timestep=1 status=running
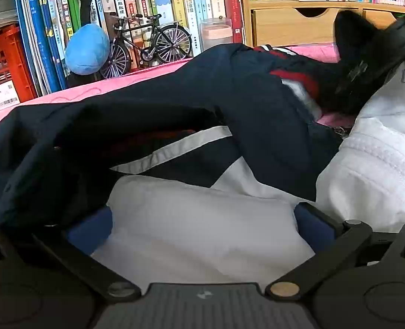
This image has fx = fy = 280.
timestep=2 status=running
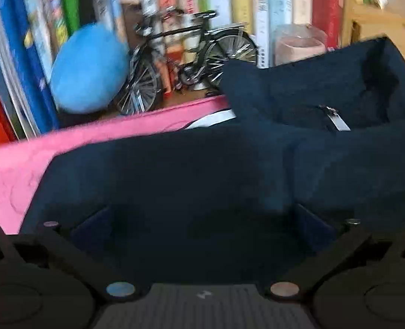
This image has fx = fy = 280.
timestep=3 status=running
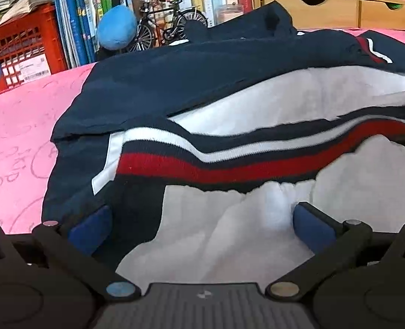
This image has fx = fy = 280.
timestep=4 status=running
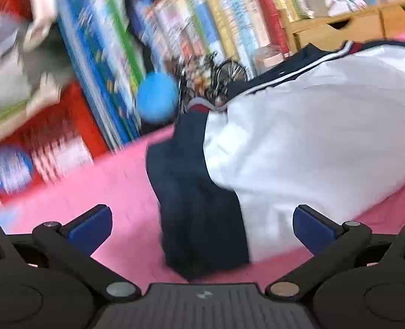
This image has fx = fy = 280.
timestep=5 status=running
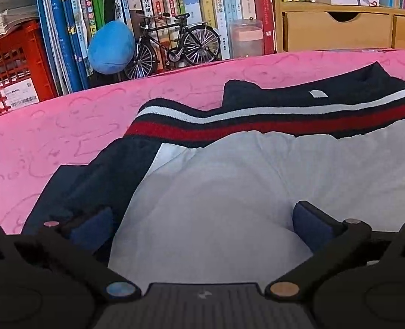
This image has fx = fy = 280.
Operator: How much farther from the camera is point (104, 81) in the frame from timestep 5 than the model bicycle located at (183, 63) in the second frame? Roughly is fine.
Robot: 5 inches.
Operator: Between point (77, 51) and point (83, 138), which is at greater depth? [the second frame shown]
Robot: Point (83, 138).
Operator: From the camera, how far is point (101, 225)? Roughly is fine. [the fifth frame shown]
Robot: About 5 inches.
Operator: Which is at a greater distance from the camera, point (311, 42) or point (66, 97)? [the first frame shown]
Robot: Point (311, 42).
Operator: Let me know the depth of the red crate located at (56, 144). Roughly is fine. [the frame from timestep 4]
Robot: About 15 inches.
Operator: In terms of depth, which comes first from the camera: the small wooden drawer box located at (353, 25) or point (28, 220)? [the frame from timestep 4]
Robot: Point (28, 220).
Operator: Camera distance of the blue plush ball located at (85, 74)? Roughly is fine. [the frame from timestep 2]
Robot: About 8 inches.
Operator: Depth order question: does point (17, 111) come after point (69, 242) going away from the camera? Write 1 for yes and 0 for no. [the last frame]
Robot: 1
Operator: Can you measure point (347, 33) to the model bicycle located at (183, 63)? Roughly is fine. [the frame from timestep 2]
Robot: About 7 inches.
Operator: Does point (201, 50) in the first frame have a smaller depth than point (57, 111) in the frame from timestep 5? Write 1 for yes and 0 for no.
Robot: 0
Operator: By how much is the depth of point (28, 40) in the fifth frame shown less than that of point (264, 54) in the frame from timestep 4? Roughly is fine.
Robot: 6 inches.
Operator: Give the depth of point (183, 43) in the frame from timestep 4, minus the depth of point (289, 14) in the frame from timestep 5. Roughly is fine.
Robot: 2 inches.
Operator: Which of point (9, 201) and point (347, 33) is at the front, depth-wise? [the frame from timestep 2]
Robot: Point (9, 201).
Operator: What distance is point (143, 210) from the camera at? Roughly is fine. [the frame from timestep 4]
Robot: About 11 inches.
